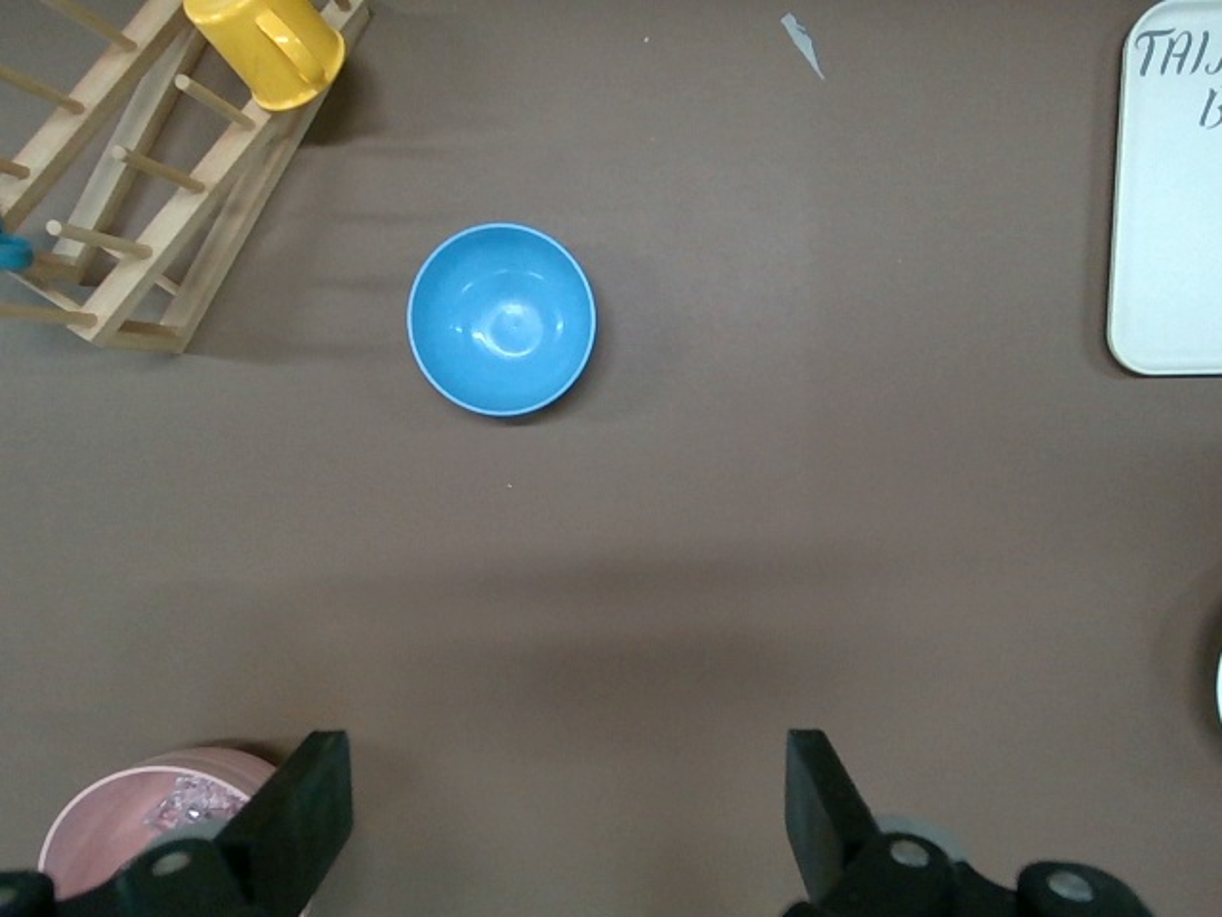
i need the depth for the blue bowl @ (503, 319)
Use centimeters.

55.8cm from the camera.

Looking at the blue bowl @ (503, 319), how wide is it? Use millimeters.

The blue bowl @ (503, 319): about 135mm.

